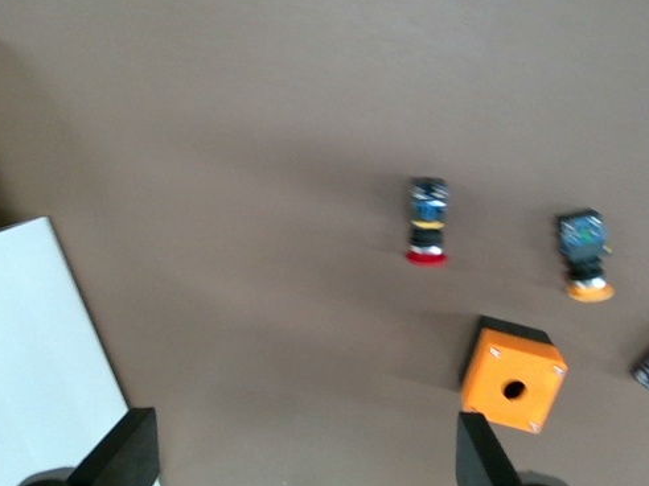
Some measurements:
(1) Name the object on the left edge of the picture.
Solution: It is a flat white panel or box, only partly in view.
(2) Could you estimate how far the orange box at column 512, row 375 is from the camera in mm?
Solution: 462
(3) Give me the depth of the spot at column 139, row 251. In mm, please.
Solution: 542
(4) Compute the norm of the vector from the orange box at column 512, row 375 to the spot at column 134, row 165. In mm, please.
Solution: 414
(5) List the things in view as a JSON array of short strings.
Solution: ["white panel or box", "small blue and black item with a red end", "small blue and black item with an orange end", "orange and black block with a round hole", "partly visible dark item at the right edge", "black gripper fingers"]
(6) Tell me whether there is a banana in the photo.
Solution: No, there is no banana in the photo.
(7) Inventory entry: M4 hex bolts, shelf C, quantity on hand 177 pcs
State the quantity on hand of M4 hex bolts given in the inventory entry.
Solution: 177 pcs
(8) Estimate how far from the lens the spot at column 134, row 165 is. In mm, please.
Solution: 512
